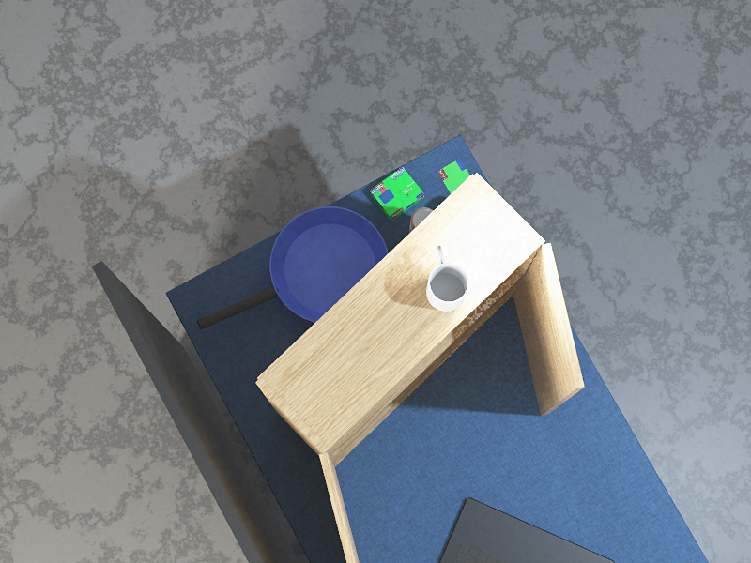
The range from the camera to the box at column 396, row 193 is 10 ft.
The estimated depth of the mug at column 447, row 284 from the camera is 8 ft.
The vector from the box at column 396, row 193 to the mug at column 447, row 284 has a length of 2 ft.
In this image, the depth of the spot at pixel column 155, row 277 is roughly 13 ft.
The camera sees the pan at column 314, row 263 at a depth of 10 ft.
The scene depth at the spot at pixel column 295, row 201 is 13 ft.
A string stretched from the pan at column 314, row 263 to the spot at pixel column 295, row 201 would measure 3 ft.
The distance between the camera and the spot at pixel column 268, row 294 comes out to 10 ft.
